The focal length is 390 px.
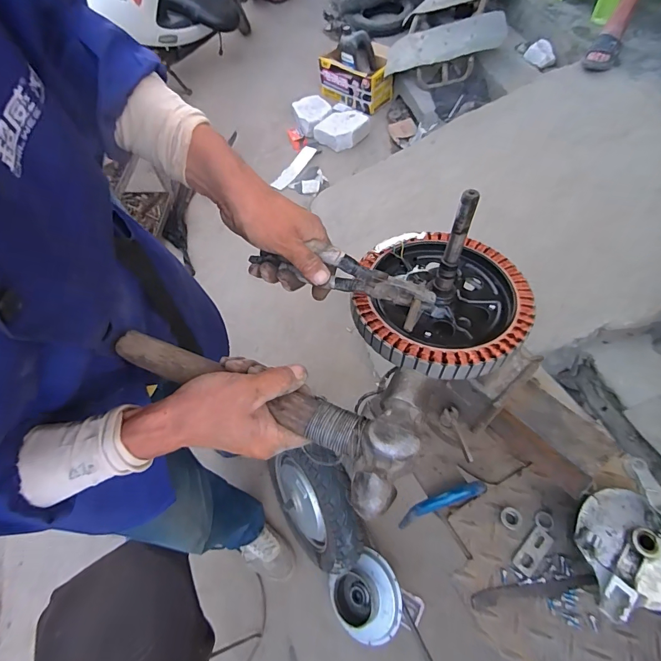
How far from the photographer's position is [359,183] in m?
2.058

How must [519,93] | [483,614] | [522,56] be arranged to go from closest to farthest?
[483,614], [519,93], [522,56]

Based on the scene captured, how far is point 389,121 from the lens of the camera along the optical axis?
7.757 feet

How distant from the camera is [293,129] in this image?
235.5 centimetres

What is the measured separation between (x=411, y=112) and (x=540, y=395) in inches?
91.11

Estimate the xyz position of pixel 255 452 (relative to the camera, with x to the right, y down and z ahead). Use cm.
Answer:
(-6.2, 10.2, 32.8)

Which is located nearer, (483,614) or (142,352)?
(142,352)

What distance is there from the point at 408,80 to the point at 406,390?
8.250 feet

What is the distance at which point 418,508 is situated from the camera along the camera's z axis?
55.4cm

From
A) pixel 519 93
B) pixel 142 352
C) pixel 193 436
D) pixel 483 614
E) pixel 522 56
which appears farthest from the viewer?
pixel 522 56

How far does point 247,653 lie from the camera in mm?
1152

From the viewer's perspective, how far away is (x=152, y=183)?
238.2cm

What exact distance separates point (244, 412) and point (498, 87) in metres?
2.305

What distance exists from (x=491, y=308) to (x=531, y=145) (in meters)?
1.593

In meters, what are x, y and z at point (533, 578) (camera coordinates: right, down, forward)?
(0.253, 0.310, 0.493)

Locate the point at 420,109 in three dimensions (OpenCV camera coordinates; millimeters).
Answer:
(503, -1233, 2200)

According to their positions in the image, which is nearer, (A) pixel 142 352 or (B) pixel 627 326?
(A) pixel 142 352

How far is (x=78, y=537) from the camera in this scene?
145.8 centimetres

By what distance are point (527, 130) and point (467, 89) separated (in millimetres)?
555

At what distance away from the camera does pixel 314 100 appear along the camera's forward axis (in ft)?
7.981

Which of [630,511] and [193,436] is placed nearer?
[193,436]

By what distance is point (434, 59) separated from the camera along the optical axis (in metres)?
2.172

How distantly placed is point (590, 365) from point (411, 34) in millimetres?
2119
